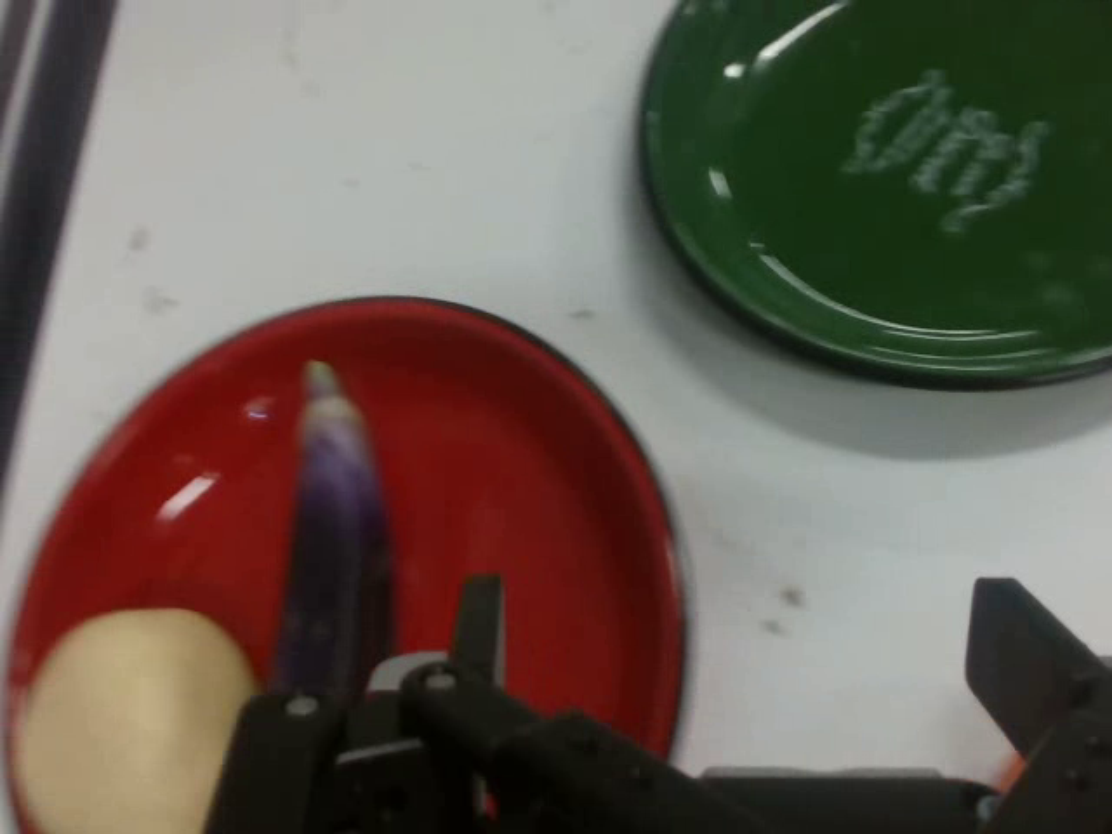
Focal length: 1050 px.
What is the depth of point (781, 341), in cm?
34.1
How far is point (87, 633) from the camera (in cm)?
33.5
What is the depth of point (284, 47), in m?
0.487
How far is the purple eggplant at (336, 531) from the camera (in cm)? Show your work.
Physical size ~ 3.2 cm
Opposite edges: (294, 527), (389, 538)
Size in pixels = sqrt((389 - 294)**2 + (538 - 527)**2) = 96 px
Distance from the camera = focal length * physical size / size in pixels = 1050 * 3.2 / 96 = 35.0 cm
